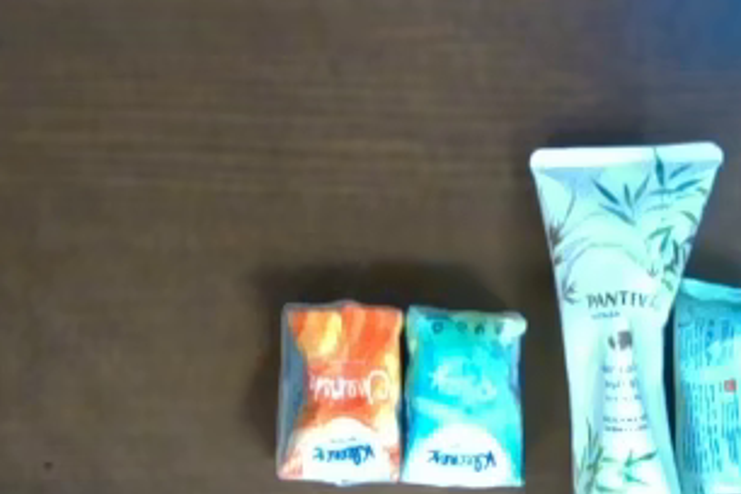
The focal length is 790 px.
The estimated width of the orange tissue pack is 0.05 metres.
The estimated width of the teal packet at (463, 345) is 0.05 metres.
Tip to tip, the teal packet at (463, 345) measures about 0.07 metres.
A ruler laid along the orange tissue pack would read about 0.08 metres.
